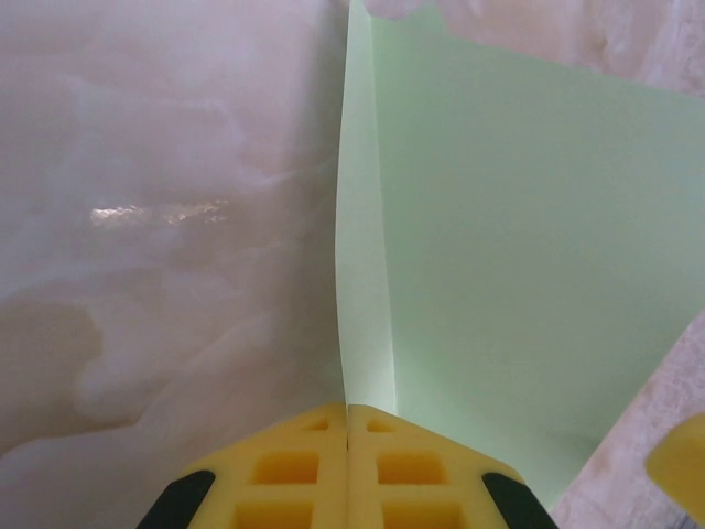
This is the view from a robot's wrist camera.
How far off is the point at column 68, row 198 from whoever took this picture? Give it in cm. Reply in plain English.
The distance from the camera to the point at column 68, row 198 is 7.0 cm.
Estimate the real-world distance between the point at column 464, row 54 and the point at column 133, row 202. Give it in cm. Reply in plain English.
From the point at column 464, row 54 to the point at column 133, row 202 it is 8.9 cm.
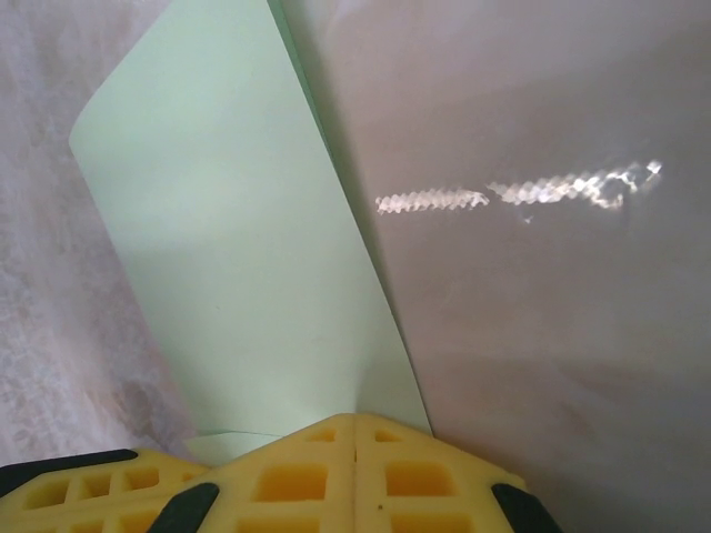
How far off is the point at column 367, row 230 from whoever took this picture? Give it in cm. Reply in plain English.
The distance from the camera to the point at column 367, row 230 is 7.8 cm.
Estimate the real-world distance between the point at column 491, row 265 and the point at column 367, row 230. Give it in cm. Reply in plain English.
From the point at column 491, row 265 to the point at column 367, row 230 it is 2.3 cm.
